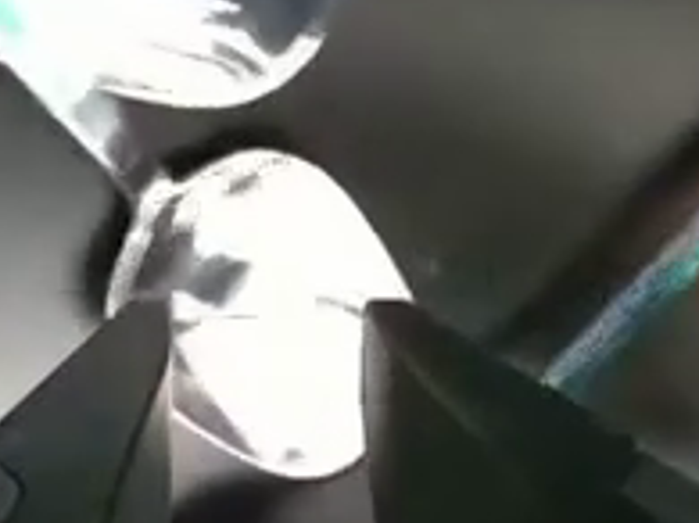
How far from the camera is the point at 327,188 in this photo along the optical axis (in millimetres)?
160

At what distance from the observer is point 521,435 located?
0.263 ft

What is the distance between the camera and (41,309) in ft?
0.473

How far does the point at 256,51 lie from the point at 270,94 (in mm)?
15

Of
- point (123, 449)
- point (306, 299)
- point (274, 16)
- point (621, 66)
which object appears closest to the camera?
point (123, 449)

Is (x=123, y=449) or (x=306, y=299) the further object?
(x=306, y=299)

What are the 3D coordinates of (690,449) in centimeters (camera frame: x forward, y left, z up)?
(28.8, -7.6, -4.2)

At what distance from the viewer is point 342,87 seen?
16.0 cm

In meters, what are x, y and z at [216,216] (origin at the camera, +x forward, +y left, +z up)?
(0.149, 0.017, 0.006)

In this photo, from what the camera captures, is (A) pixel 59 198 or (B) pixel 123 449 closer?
(B) pixel 123 449

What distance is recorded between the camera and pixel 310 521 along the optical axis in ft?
0.672

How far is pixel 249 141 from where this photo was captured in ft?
0.504

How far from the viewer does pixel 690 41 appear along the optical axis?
0.685ft

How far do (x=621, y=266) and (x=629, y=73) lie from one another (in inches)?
1.71

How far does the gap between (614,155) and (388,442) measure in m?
0.125

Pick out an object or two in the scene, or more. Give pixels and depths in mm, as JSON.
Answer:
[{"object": "silver spoon bowl", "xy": [252, 295], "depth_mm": 156}]

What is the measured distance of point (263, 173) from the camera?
152 millimetres
